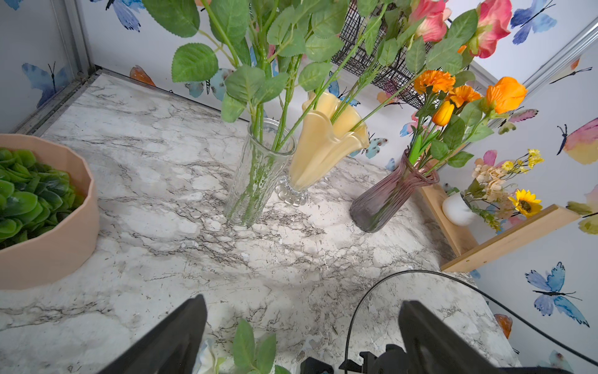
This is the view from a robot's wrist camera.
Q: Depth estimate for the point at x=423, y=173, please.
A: Close to 473 mm.
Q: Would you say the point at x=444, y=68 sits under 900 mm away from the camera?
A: yep
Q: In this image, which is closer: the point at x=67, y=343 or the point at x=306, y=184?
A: The point at x=67, y=343, I think.
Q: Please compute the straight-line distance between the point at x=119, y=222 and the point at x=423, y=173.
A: About 585 mm, straight-line.
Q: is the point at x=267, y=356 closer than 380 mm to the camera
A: yep
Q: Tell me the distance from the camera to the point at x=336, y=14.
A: That's 254 mm.
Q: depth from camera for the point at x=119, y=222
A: Around 331 mm.
